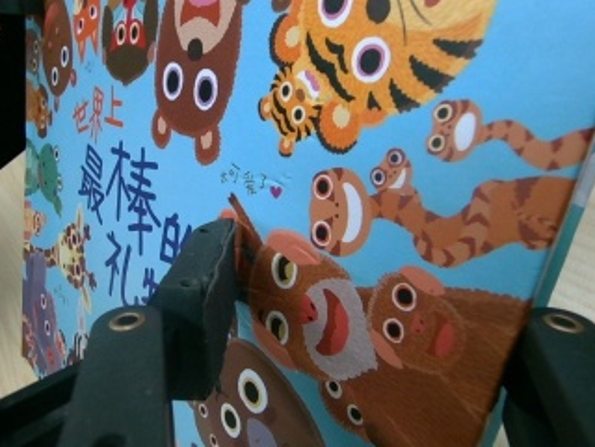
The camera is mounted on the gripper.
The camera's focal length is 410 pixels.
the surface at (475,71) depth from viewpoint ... 0.06 m
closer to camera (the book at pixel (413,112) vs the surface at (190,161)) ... the book at pixel (413,112)
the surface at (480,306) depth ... 0.06 m
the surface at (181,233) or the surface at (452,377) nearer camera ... the surface at (452,377)
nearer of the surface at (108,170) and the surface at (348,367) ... the surface at (348,367)
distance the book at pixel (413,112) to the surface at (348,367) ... 0.05 m
